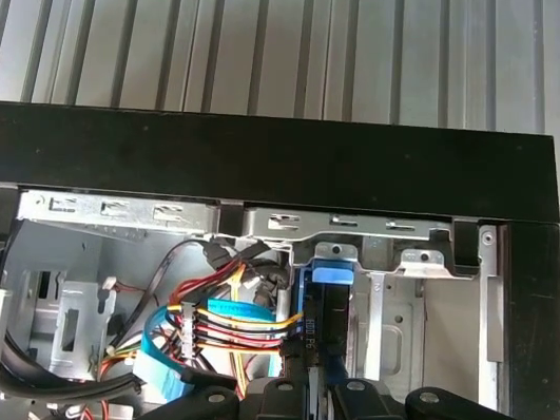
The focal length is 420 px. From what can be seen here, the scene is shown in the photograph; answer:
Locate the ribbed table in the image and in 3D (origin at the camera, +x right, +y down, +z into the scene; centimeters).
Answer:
(285, 29), at (0.5, -16.0, 36.4)

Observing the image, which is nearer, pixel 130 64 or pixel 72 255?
pixel 72 255

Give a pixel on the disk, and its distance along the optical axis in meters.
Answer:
(329, 297), 0.175 meters

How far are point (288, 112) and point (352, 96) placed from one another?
2.22 inches

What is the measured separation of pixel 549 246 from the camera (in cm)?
15.4

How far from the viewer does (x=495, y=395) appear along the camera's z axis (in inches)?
6.02

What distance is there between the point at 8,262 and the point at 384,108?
287mm

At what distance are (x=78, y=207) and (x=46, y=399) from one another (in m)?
0.126

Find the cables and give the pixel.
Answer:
[233,322]

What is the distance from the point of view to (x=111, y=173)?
16.7cm

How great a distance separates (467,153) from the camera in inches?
6.36

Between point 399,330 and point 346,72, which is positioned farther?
point 346,72

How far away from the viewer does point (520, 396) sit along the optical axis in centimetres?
14.7

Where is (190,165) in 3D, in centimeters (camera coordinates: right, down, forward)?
(-3.6, -1.8, 16.6)

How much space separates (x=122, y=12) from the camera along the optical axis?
1.225ft

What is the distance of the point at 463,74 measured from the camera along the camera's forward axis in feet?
1.151

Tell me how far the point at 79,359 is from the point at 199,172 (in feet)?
0.592

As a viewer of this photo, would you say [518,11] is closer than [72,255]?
No

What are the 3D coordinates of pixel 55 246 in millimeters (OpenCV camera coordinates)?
(-140, 23, 259)

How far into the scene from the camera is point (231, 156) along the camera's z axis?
166 mm
